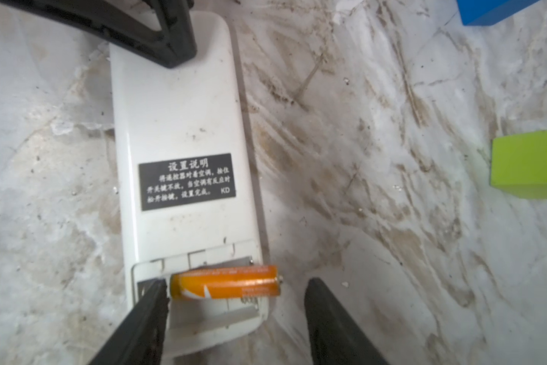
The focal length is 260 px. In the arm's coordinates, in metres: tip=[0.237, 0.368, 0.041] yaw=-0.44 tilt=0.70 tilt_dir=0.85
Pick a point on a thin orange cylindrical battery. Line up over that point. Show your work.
Thin orange cylindrical battery: at (247, 281)
Going straight down, the gripper lands at: (234, 293)
Offset right in the picture ≈ 0.004 m
Offset up in the picture ≈ 0.004 m
Picture right, in the arm's axes = (cos(yaw), sin(yaw)) = (cos(-0.44), sin(-0.44)) = (0.905, -0.426)
Picture up, in the arm's axes = (-sin(yaw), cos(yaw)) = (0.426, 0.905)
Move = offset right × picture right + offset up × picture up = 0.004 × (0.905, -0.426) + 0.004 × (0.426, 0.905) = (0.005, 0.002) m
Goal = tip + move = (0.237, 0.368) + (0.005, 0.002) = (0.242, 0.370) m
Distance to move = √(0.005² + 0.002²) = 0.005 m
Lined up to begin with (within 0.02 m)? 0.005 < 0.02, so yes
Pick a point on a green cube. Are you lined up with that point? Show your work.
Green cube: at (539, 162)
Going straight down, the gripper lands at: (234, 293)
Offset right in the picture ≈ 0.173 m
Offset up in the picture ≈ 0.050 m
Picture right, in the arm's axes = (cos(yaw), sin(yaw)) = (cos(-0.44), sin(-0.44)) = (0.905, -0.426)
Picture up, in the arm's axes = (-sin(yaw), cos(yaw)) = (0.426, 0.905)
Move = offset right × picture right + offset up × picture up = 0.173 × (0.905, -0.426) + 0.050 × (0.426, 0.905) = (0.178, -0.028) m
Goal = tip + move = (0.237, 0.368) + (0.178, -0.028) = (0.415, 0.340) m
Distance to move = √(0.178² + (-0.028)²) = 0.180 m
Lined up (within 0.02 m)? 0.180 ≥ 0.02, so no
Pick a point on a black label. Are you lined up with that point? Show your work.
Black label: at (179, 181)
Going straight down, the gripper lands at: (234, 293)
Offset right in the picture ≈ -0.021 m
Offset up in the picture ≈ 0.039 m
Picture right, in the arm's axes = (cos(yaw), sin(yaw)) = (cos(-0.44), sin(-0.44)) = (0.905, -0.426)
Picture up, in the arm's axes = (-sin(yaw), cos(yaw)) = (0.426, 0.905)
Move = offset right × picture right + offset up × picture up = -0.021 × (0.905, -0.426) + 0.039 × (0.426, 0.905) = (-0.002, 0.044) m
Goal = tip + move = (0.237, 0.368) + (-0.002, 0.044) = (0.235, 0.412) m
Distance to move = √((-0.002)² + 0.044²) = 0.044 m
Lined up (within 0.02 m)? 0.044 ≥ 0.02, so no
